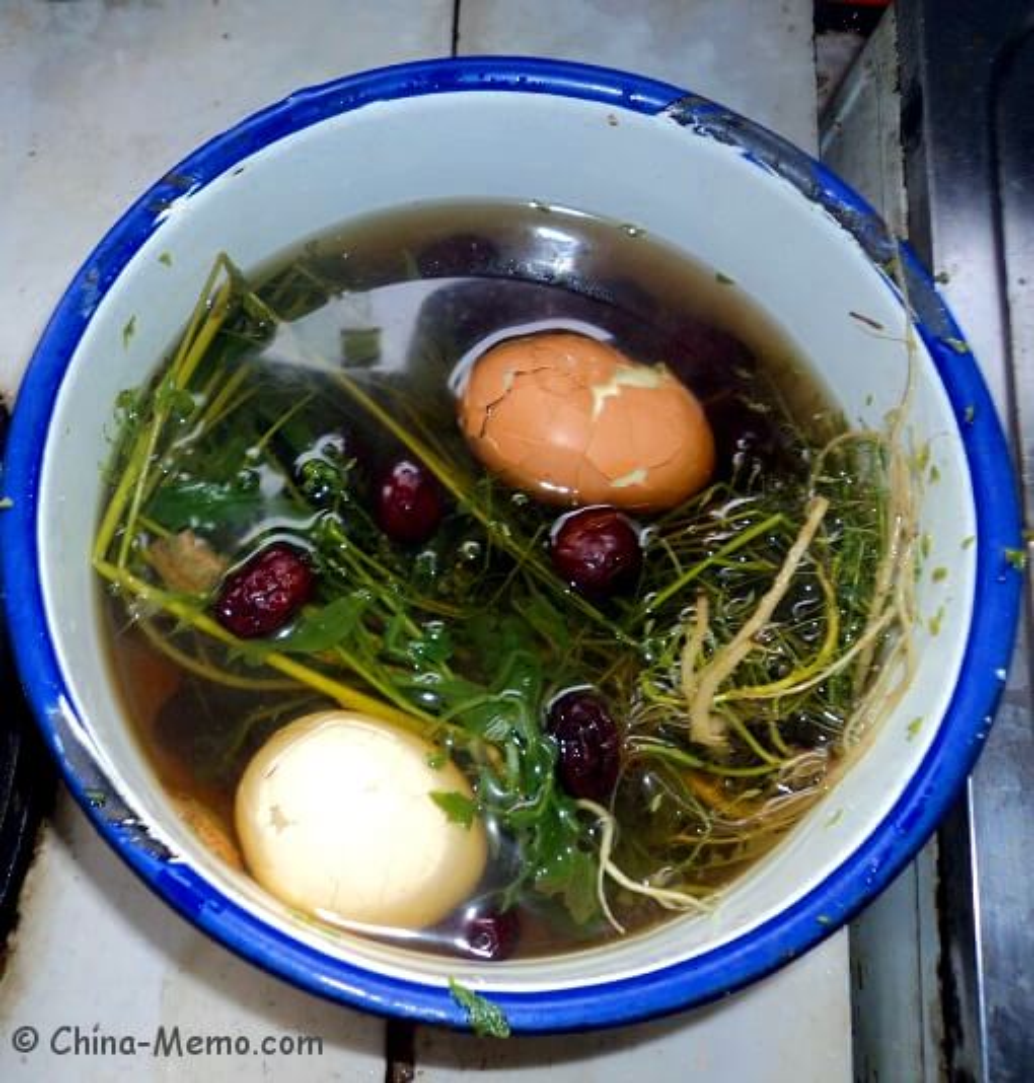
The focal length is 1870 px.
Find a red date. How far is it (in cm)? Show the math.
Position in the image: (584, 745)
Endpoints: (574, 692), (597, 800)
Span in the image = √((597 − 574)² + (800 − 692)²) = 110 px
Real span ≈ 2.4 cm
Distance = focal length × real span ÷ span in the image = 1870 × 2.4 ÷ 110 = 40.8 cm
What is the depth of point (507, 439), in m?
0.421
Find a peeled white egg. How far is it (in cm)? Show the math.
Position in the image: (357, 824)
Endpoints: (248, 765), (475, 885)
Span in the image = √((475 − 248)² + (885 − 765)²) = 257 px
Real span ≈ 5.4 cm
Distance = focal length × real span ÷ span in the image = 1870 × 5.4 ÷ 257 = 39.3 cm
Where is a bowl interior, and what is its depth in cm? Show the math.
Position in the image: (591, 181)
Endpoints: (112, 286), (972, 570)
Span in the image = √((972 − 112)² + (570 − 286)²) = 906 px
Real span ≈ 19.0 cm
Distance = focal length × real span ÷ span in the image = 1870 × 19.0 ÷ 906 = 39.2 cm
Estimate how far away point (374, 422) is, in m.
0.438
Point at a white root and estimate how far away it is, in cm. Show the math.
Position in the image: (747, 635)
Endpoints: (692, 737), (824, 497)
Span in the image = √((824 − 692)² + (737 − 497)²) = 274 px
Real span ≈ 5.8 cm
Distance = focal length × real span ÷ span in the image = 1870 × 5.8 ÷ 274 = 39.6 cm
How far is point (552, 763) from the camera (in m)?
0.404
